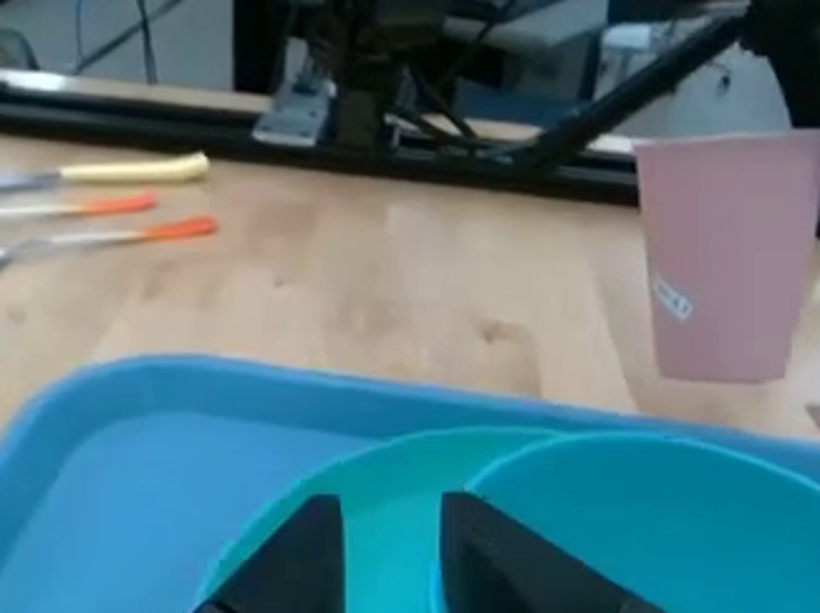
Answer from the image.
axial distance tip to the pink cup located at (730,187): 271 mm
remaining stroke from the jaw tips to the blue bowl located at (730,541): 126 mm
gripper tip distance to the tray located at (129,472): 254 mm
jaw alignment to the pink cup located at (730,187): 177 mm to the right and 11 mm up
lateral correction for the blue bowl located at (730,541): 123 mm to the right
